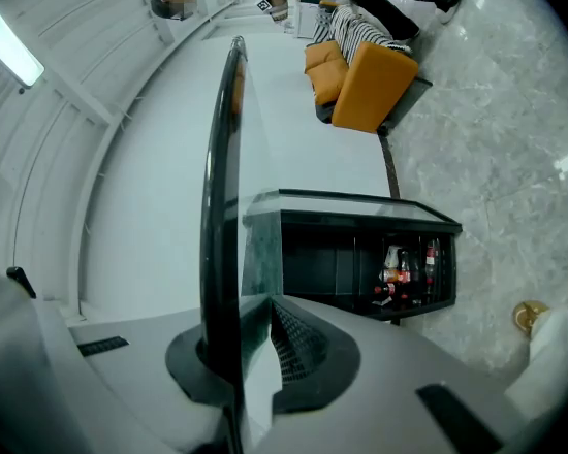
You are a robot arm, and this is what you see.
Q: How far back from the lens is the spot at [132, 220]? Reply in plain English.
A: Approximately 87.5 centimetres.
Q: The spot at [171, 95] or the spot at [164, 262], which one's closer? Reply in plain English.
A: The spot at [164, 262] is the nearer one.
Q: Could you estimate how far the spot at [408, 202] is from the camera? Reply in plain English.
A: Around 84.6 centimetres.
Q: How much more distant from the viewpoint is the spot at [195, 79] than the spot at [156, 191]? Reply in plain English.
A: By about 22.1 centimetres.
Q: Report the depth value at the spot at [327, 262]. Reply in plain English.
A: Roughly 81.8 centimetres from the viewpoint.
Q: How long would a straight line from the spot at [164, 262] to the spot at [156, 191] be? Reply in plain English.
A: Estimated: 53.5 centimetres.
